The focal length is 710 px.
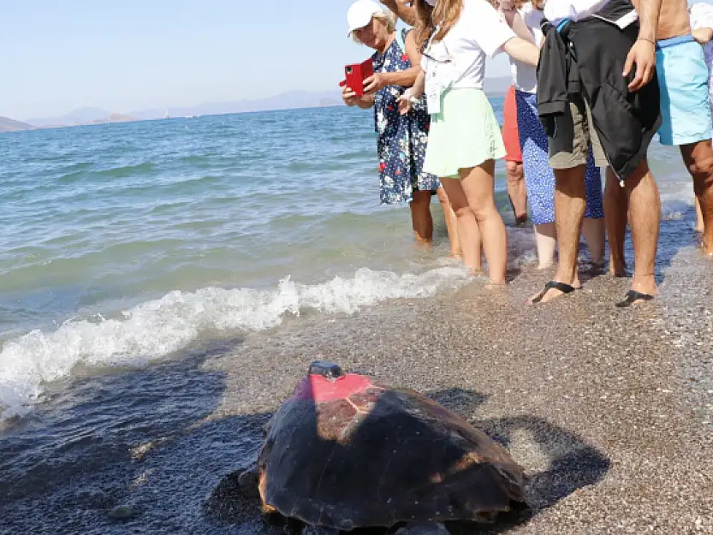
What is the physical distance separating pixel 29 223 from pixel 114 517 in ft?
30.6

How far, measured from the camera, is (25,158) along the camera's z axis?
27.7 meters

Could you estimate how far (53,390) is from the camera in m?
4.09

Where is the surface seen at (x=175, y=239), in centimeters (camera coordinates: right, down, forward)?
(-209, -33, 829)

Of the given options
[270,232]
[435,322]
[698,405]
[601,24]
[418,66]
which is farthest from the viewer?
[270,232]

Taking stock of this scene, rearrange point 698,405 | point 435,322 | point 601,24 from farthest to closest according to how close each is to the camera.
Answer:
point 435,322 → point 601,24 → point 698,405

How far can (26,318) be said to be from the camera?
5.89 meters

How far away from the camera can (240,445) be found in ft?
10.1

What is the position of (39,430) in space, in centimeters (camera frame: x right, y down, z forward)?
(-156, 80, 356)

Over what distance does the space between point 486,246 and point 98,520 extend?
3130 mm

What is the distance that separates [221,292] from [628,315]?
3176 mm

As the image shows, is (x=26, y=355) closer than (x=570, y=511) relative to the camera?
No

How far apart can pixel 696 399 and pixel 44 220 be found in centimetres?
1048

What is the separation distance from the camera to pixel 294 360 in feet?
13.4

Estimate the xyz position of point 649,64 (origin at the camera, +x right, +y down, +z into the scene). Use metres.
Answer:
(1.43, -0.99, 3.41)

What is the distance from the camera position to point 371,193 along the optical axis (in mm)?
10764

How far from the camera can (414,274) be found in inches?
228

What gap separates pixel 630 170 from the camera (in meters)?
3.63

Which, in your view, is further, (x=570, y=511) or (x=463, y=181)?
(x=463, y=181)

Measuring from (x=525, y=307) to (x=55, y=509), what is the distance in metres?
2.77

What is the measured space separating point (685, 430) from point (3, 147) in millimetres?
45220

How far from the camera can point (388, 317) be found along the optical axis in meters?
4.65

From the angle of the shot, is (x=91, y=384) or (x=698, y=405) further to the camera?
(x=91, y=384)
